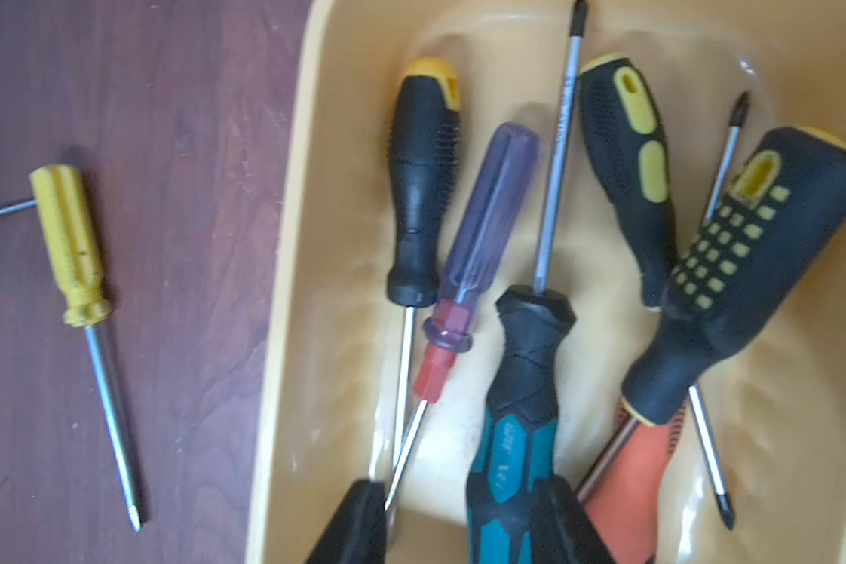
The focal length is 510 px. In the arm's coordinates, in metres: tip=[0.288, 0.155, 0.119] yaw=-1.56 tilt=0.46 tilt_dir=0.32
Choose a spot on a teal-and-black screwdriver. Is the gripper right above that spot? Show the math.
Teal-and-black screwdriver: at (518, 405)
Spot straight below the gripper: (500, 366)
Offset right in the picture: about 0.007 m
Offset up in the picture: about -0.010 m
Picture right, in the arm's axes = (cos(yaw), sin(yaw)) = (cos(-1.56), sin(-1.56)) = (0.011, -1.000)
Picture up, in the arm's axes = (-sin(yaw), cos(yaw)) = (1.000, 0.011)
Move = offset right * picture right + offset up * picture up = 0.007 * (0.011, -1.000) + (-0.010) * (1.000, 0.011) = (-0.010, -0.007) m
Target = tip + move = (0.288, 0.155) + (-0.010, -0.007) = (0.278, 0.148) m
Length of the move = sqrt((-0.010)^2 + (-0.007)^2) = 0.012 m
Lined up (within 0.02 m)? 0.012 < 0.02, so yes
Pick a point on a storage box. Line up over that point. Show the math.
Storage box: at (304, 216)
Spot straight below the gripper: (500, 366)
Offset right in the picture: about -0.055 m
Offset up in the picture: about 0.050 m
Picture right, in the arm's axes = (cos(yaw), sin(yaw)) = (cos(-1.56), sin(-1.56)) = (0.011, -1.000)
Picture up, in the arm's axes = (-sin(yaw), cos(yaw)) = (1.000, 0.011)
Move = offset right * picture right + offset up * picture up = -0.055 * (0.011, -1.000) + 0.050 * (1.000, 0.011) = (0.049, 0.056) m
Target = tip + move = (0.288, 0.155) + (0.049, 0.056) = (0.337, 0.211) m
Length of the move = sqrt(0.049^2 + 0.056^2) = 0.074 m
Lined up to begin with (within 0.02 m)? 0.074 >= 0.02, so no
